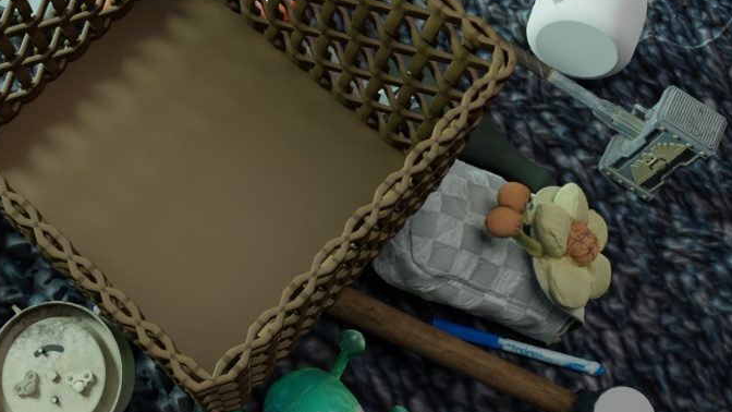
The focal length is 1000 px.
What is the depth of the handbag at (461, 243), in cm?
73.8
